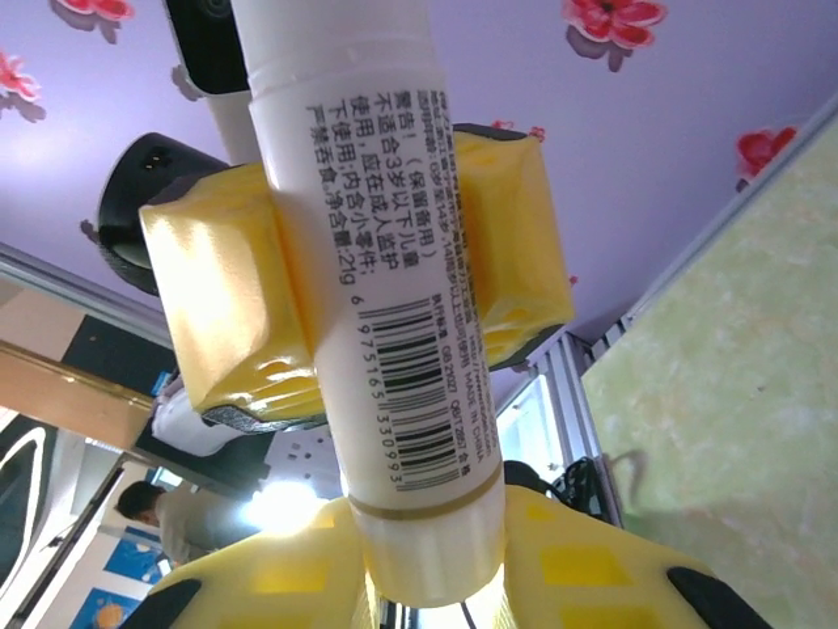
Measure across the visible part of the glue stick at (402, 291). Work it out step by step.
Real size ≈ 2.0 cm
Endpoints: (310, 307), (468, 281)
Apparent size = √((468 - 310)² + (307 - 281)²) = 160 px
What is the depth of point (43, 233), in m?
0.715
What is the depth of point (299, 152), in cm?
5.6
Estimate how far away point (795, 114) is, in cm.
56.0
